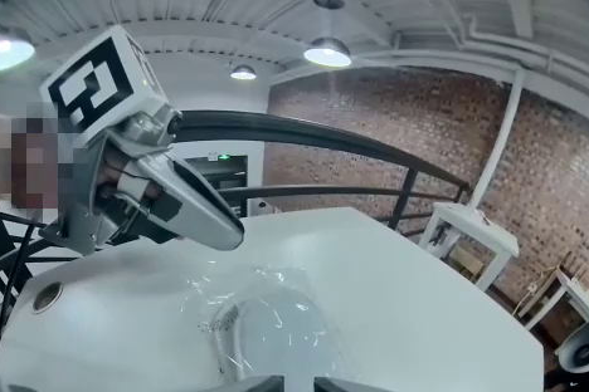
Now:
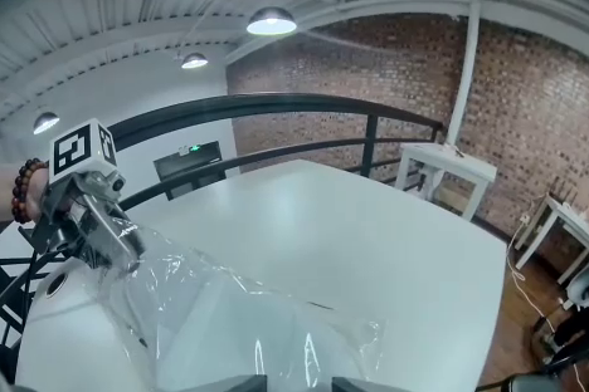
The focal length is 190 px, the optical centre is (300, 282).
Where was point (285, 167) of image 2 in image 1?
[340, 217]
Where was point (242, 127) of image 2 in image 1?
[273, 148]
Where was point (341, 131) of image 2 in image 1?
[369, 173]
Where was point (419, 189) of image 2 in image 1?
[435, 244]
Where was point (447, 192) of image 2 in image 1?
[462, 252]
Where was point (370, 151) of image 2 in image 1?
[403, 204]
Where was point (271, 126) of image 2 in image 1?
[301, 153]
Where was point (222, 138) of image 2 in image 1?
[251, 153]
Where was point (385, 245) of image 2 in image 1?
[464, 355]
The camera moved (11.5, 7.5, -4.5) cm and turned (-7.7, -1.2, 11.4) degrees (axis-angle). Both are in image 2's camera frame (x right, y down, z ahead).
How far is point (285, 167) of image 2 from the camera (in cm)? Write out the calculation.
In image 1: (340, 217)
Lens distortion: too large to triangulate
Estimated depth ≈ 48.3 cm
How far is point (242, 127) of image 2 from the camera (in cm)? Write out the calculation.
In image 1: (273, 148)
Lens distortion: too large to triangulate
Estimated depth ≈ 396.3 cm
